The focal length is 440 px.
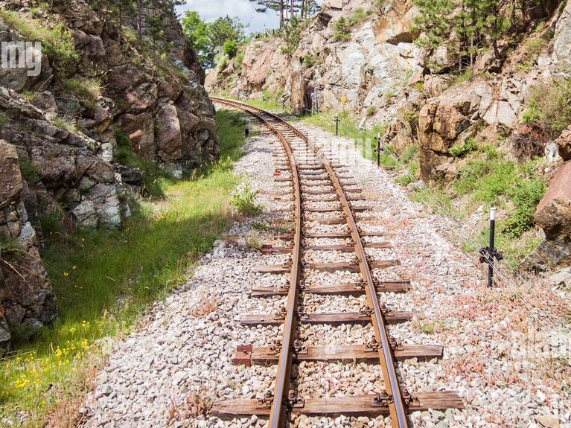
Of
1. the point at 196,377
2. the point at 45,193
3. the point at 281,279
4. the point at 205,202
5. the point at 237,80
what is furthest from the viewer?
the point at 237,80

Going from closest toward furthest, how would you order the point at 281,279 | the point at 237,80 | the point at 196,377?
the point at 196,377
the point at 281,279
the point at 237,80

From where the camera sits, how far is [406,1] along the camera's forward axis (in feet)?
80.9

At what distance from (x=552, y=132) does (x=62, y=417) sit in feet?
34.0

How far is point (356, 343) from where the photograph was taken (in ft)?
20.5

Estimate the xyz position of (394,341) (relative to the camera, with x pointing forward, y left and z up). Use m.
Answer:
(6.18, -1.55, -1.77)

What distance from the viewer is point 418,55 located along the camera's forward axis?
2340 cm

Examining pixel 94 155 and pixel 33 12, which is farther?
pixel 33 12

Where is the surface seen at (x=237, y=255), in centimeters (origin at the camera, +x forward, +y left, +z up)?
(962, 96, -86)

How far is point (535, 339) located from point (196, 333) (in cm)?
486

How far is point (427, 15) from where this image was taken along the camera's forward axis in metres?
17.0

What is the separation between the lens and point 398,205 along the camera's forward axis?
12.5 meters

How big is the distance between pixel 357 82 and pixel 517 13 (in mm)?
15551

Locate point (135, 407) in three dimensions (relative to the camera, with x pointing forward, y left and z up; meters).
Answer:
(5.47, 1.69, -2.22)

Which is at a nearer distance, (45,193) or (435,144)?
(45,193)

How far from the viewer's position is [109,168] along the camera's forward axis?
38.3 feet

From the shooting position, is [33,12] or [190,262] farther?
[33,12]

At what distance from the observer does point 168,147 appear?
56.1ft

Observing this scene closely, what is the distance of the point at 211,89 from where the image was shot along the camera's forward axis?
59651mm

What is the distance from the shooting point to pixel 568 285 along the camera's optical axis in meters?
6.88

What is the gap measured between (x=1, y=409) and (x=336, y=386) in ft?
13.0

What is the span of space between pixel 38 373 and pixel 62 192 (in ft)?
17.2

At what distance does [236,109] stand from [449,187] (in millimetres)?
26914
